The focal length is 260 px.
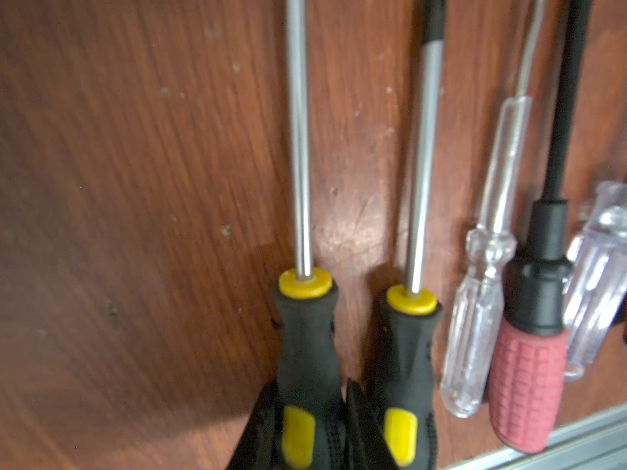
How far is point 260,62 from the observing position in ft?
0.20

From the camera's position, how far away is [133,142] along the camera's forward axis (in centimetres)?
6.1

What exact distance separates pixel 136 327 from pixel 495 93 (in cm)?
12.0

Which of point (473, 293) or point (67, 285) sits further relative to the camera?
point (473, 293)

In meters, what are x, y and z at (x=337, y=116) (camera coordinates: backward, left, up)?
(-0.067, -0.006, 0.028)

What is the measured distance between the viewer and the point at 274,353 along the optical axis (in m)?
0.09

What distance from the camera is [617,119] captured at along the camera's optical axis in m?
0.08

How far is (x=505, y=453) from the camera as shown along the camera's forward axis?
0.15 meters

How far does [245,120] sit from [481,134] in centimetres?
6.7

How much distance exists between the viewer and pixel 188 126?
62 mm

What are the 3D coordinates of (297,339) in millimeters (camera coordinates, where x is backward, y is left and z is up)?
(-72, 4, -27)

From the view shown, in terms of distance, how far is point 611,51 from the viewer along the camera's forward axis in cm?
7.6

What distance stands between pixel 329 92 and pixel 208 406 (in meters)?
0.10

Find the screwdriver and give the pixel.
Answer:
[303,325]

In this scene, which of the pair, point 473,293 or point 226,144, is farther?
point 473,293

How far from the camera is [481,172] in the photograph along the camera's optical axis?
0.08m

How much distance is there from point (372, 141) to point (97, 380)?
0.346 ft

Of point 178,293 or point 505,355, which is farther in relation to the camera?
point 505,355
